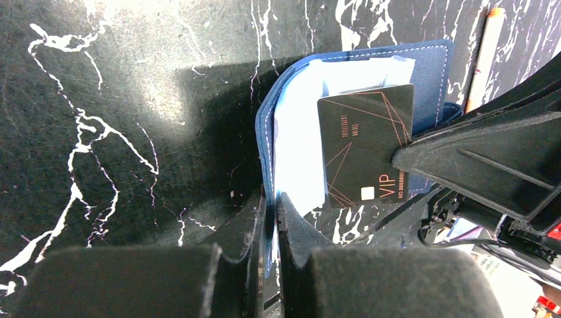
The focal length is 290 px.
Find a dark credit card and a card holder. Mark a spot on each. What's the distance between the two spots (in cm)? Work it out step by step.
Dark credit card: pixel (365, 117), depth ~ 17.0 cm
Card holder: pixel (431, 53), depth ~ 16.3 cm
Offset in the image plane ~ 5.1 cm
Depth offset = 17.0 - 16.3 = 0.7 cm
Distance = sqrt(offset in the image plane**2 + depth offset**2) = sqrt(5.1**2 + 0.7**2) = 5.1 cm
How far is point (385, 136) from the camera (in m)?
0.174
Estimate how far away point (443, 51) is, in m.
0.162
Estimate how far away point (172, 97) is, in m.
0.125
